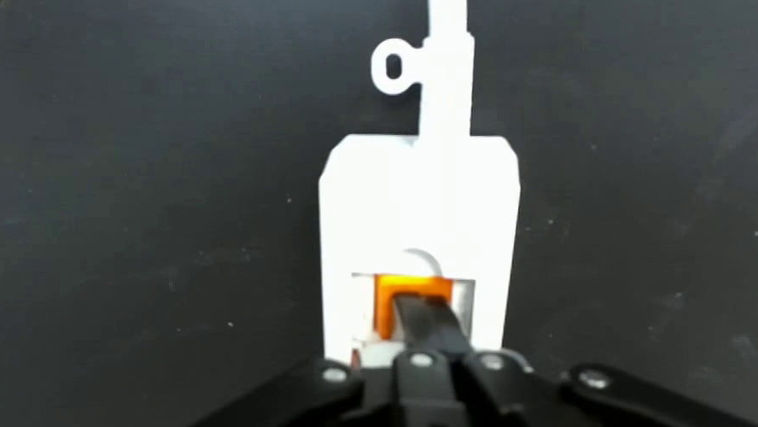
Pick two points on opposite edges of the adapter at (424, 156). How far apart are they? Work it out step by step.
Actual size ≈ 4.9 cm
Endpoints: (327, 160), (516, 154)
Apparent size = √((516 - 327)² + (160 - 154)²) = 189 px
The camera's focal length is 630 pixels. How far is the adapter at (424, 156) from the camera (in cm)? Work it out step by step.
Depth = focal length × actual size / apparent size = 630 × 4.9 / 189 = 16.3 cm
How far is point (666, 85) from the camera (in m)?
0.17
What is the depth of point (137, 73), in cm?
19.8
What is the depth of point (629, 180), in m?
0.18
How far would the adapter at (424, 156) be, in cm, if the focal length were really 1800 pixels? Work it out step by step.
Depth = focal length × actual size / apparent size = 1800 × 4.9 / 189 = 46.7 cm
